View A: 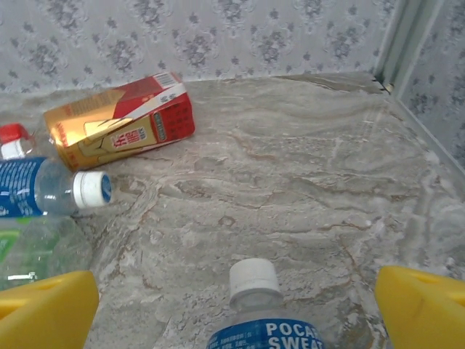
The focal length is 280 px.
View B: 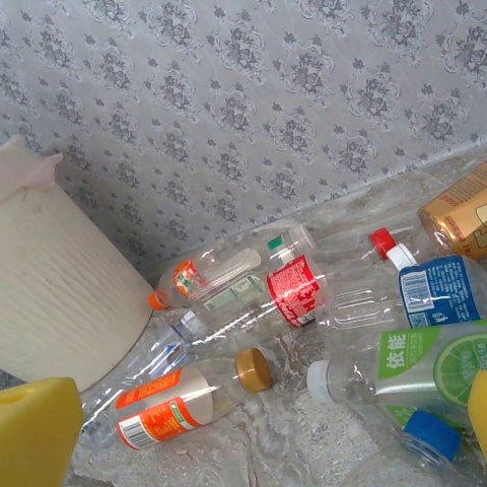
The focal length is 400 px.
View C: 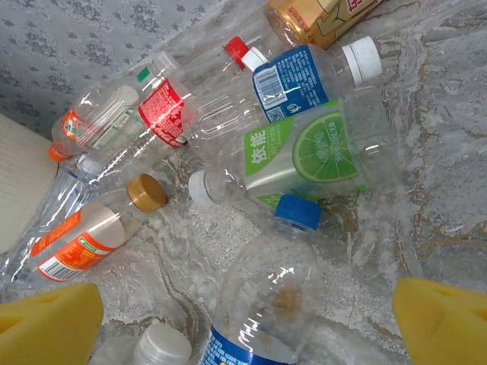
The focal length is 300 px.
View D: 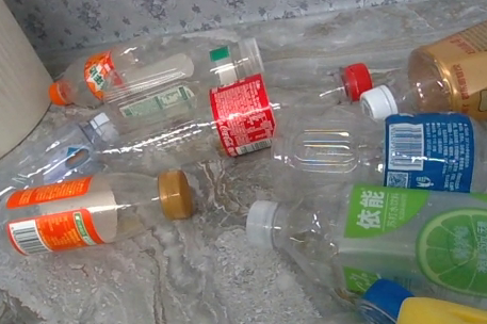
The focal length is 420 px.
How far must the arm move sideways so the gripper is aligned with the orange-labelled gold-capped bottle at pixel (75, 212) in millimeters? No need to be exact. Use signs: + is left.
89
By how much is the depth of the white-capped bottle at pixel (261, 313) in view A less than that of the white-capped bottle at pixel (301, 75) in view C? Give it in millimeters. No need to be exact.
68
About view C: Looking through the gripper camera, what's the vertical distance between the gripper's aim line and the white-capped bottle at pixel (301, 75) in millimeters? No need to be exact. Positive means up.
51
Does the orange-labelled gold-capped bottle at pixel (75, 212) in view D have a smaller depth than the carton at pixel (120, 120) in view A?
Nope
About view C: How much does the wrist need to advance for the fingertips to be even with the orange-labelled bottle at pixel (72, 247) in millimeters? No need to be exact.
175
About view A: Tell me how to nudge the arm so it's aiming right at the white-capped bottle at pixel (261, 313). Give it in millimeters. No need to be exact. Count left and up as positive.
-13, -52
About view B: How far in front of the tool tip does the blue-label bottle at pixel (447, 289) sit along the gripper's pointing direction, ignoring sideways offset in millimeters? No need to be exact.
163
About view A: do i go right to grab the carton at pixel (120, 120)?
Nope
